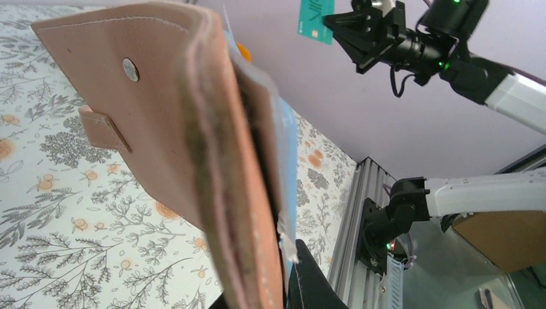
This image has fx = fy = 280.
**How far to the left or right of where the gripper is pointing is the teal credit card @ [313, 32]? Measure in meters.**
0.050 m right, more or less.

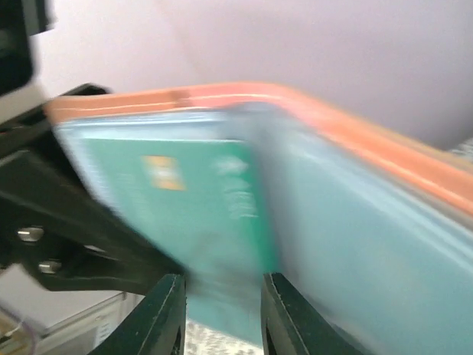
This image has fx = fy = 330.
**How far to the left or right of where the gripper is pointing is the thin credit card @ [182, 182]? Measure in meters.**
0.012 m left, more or less.

